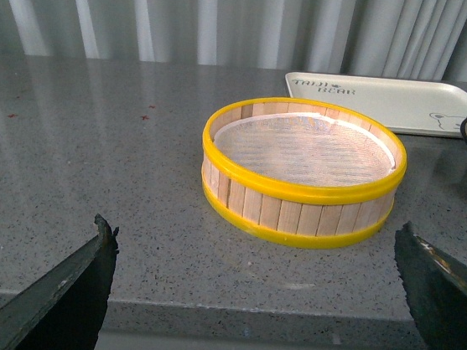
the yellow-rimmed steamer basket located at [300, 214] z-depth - 29.8 cm.
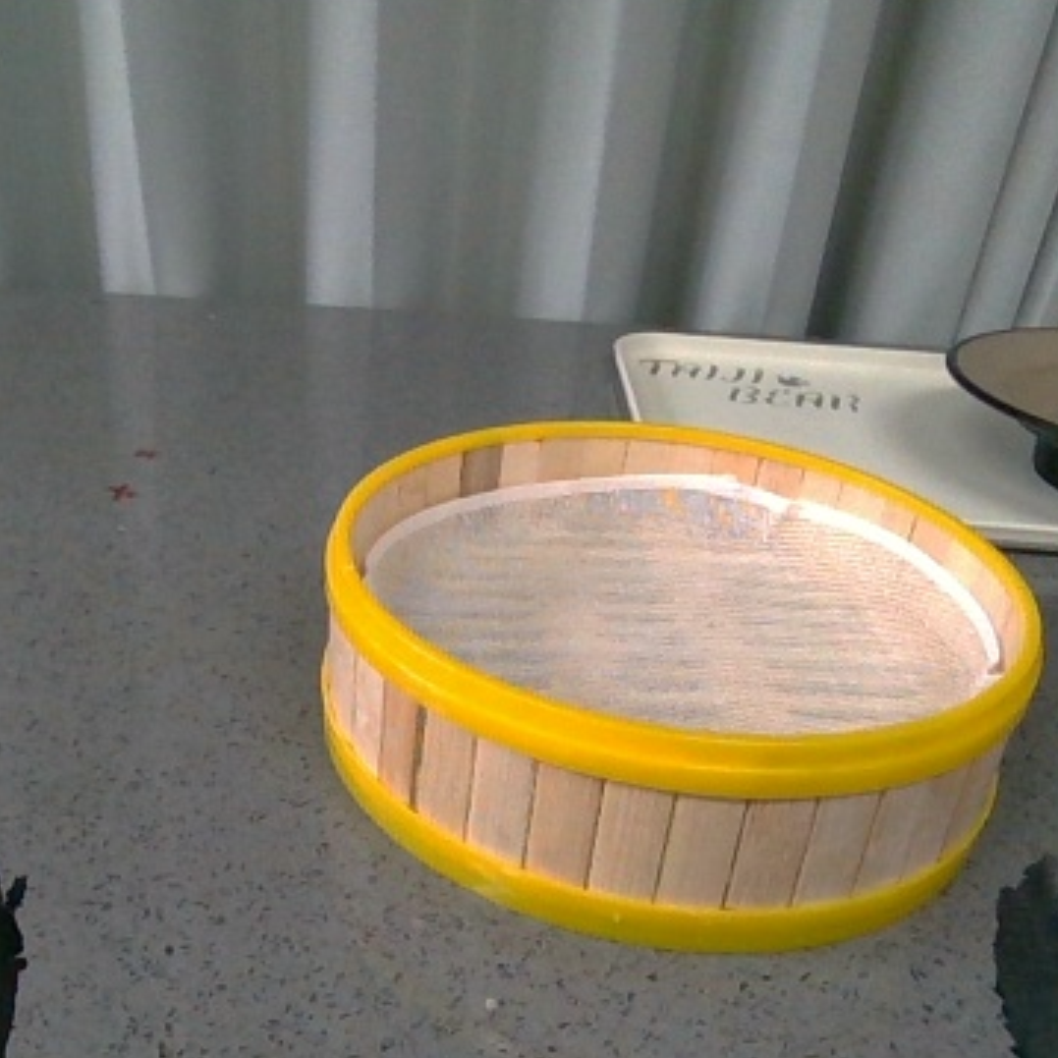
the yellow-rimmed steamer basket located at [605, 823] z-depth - 30.2 cm.
